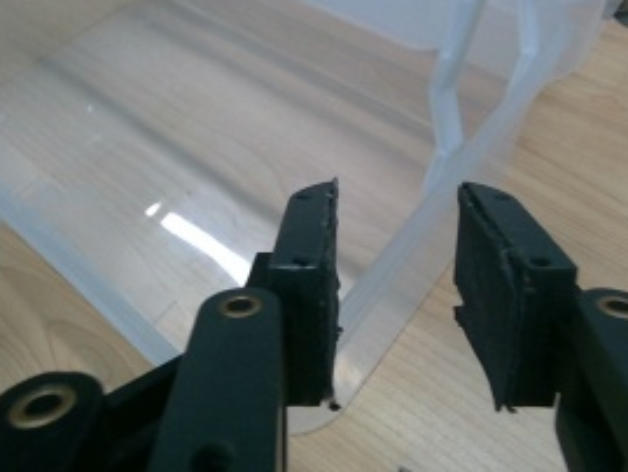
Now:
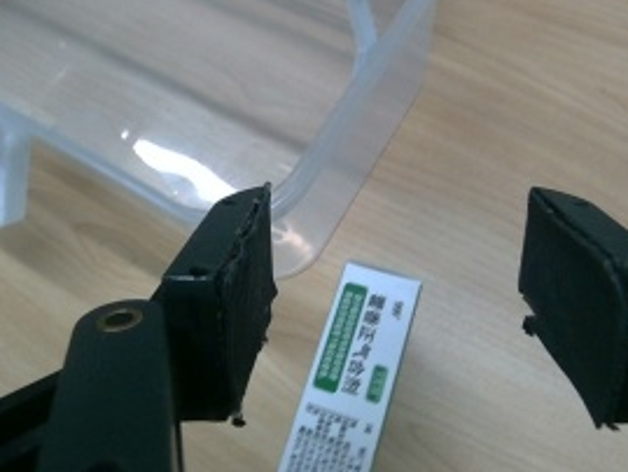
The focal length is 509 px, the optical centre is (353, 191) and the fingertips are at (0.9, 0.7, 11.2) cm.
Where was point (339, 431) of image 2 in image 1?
out of view
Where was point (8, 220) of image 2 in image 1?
out of view
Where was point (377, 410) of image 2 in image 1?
out of view
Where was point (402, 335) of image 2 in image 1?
out of view
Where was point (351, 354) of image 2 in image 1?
out of view
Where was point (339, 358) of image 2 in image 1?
out of view
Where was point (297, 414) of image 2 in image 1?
out of view
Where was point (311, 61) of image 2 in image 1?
[364, 158]
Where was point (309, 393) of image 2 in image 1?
out of view
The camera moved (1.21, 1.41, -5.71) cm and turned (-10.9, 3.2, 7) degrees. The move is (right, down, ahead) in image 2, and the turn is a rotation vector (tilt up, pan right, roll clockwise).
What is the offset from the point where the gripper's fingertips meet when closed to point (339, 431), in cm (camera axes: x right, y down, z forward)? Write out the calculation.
In image 1: out of view, so can't triangulate
Depth by eye ≈ 15.7 cm
Right of the camera = (x − centre x) × depth ÷ focal length = (339 − 353) × 15.7 ÷ 509 = -0.4 cm
Down from the camera = (y − centre y) × depth ÷ focal length = (431 − 191) × 15.7 ÷ 509 = 7.4 cm
Offset = (right, down, depth) − fingertips = (-0.4, 7.4, 15.7) − (0.9, 0.7, 11.2) = (-1.3, 6.7, 4.5) cm
Between the fingers? no
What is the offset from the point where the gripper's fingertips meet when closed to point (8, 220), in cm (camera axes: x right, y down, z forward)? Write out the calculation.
In image 1: out of view, so can't triangulate
Depth by eye ≈ 23.4 cm
Right of the camera ≈ -16.0 cm
Down from the camera ≈ 1.4 cm
Offset = (right, down, depth) − fingertips = (-16.0, 1.4, 23.4) − (0.9, 0.7, 11.2) = (-16.9, 0.7, 12.2) cm
Between the fingers? no
